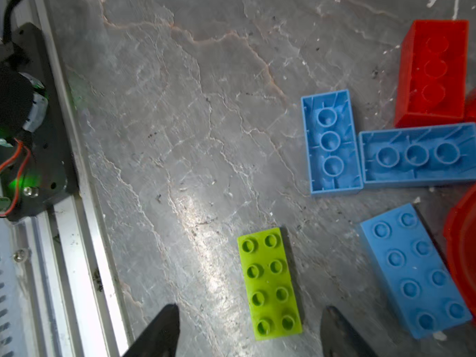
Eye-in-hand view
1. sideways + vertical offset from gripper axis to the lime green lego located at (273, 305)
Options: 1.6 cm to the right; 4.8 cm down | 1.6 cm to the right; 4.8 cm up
1.6 cm to the right; 4.8 cm down
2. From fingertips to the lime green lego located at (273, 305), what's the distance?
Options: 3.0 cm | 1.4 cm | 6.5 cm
6.5 cm
